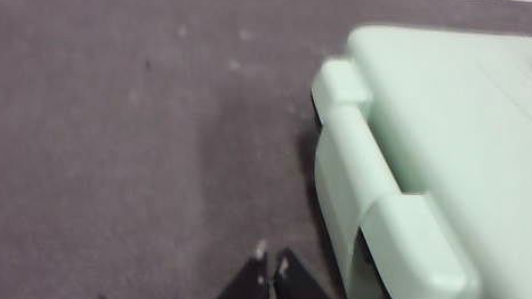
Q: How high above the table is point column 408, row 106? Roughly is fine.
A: Approx. 85 mm.
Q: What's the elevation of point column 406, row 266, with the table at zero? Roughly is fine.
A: Approx. 73 mm.
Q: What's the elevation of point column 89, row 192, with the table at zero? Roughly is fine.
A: Approx. 0 mm.
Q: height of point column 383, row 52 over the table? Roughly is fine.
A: Approx. 86 mm.
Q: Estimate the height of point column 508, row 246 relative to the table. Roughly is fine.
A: Approx. 86 mm.
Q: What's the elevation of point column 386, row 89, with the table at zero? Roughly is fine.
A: Approx. 84 mm.
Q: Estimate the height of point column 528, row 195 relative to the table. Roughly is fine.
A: Approx. 87 mm.
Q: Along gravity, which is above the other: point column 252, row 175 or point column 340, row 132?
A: Point column 340, row 132.
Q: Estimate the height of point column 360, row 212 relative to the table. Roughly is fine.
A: Approx. 64 mm.
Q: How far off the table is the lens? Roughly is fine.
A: Approx. 208 mm.
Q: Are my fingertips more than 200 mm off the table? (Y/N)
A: N.
